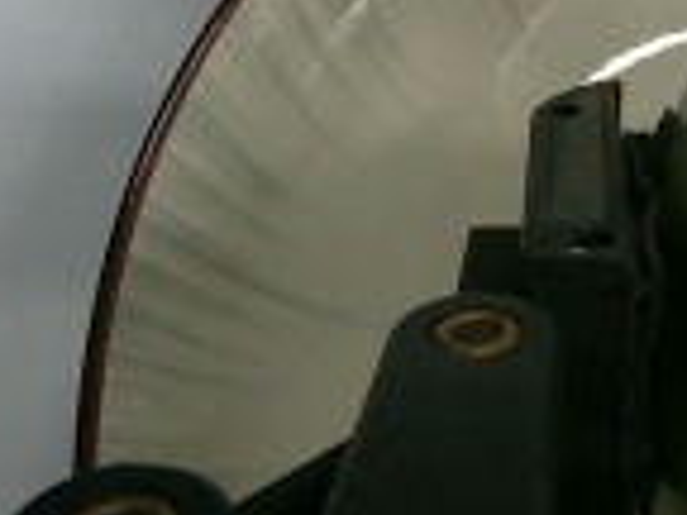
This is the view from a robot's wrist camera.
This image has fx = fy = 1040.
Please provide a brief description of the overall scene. A large, glossy, cream-coloured dish with a dark reddish-brown rim fills much of the view and rests against a plain grey background. Black mechanical parts, apparently belonging to the gripper, cover the lower and right portions of the image.
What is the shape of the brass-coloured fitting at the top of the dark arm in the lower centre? A round ring
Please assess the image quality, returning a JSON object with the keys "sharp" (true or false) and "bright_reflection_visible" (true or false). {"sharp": false, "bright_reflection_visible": true}
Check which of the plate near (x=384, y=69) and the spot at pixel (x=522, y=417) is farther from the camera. the plate near (x=384, y=69)
